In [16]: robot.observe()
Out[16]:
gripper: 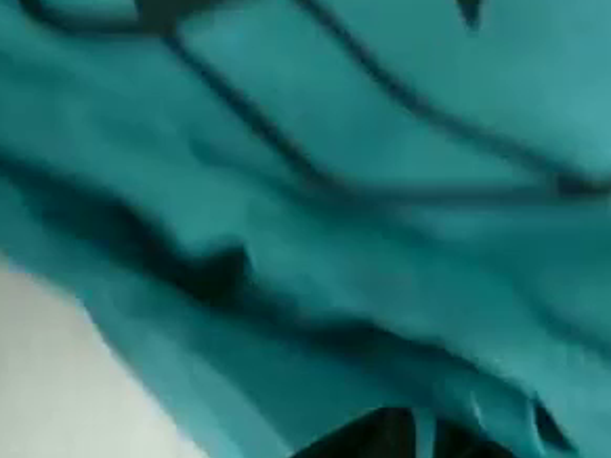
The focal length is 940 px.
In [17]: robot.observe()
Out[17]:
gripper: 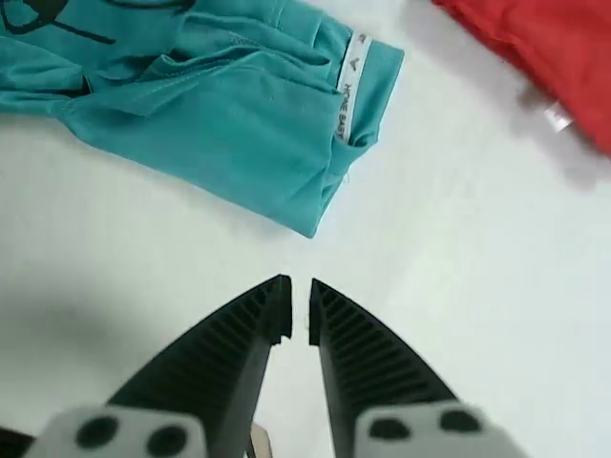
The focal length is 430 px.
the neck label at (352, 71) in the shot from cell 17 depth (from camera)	23.0 centimeters
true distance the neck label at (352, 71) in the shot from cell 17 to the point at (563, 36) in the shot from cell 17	10.8 centimeters
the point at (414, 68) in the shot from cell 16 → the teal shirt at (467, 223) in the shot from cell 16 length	2.5 centimeters
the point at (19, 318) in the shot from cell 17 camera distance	24.9 centimeters
